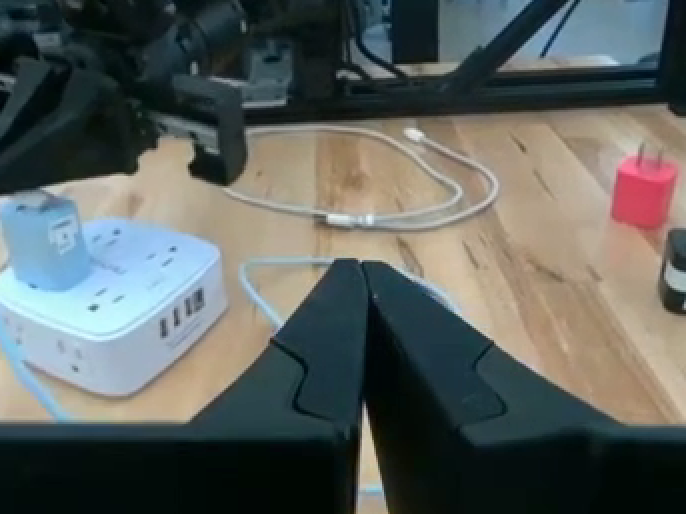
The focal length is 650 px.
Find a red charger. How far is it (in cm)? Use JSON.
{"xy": [647, 175], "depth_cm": 44.4}
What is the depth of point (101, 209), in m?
0.527
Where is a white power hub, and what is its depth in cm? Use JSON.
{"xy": [105, 333], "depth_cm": 31.1}
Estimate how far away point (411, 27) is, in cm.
106.0
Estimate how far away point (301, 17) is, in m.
0.603
